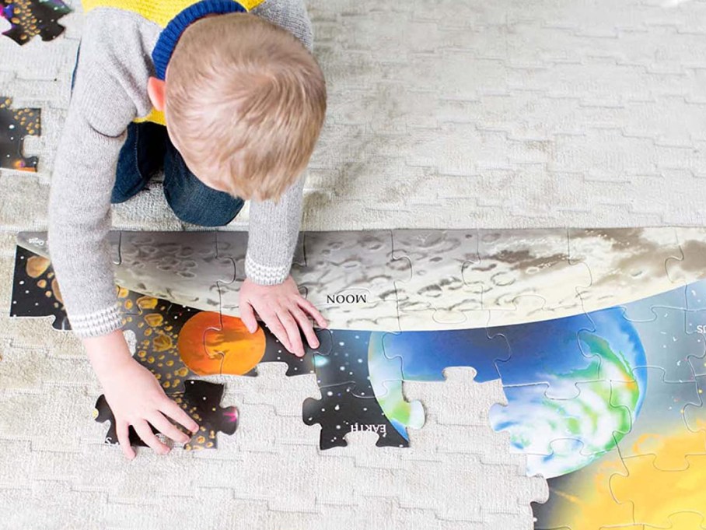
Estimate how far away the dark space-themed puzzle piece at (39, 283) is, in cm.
115.0
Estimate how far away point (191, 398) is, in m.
1.08
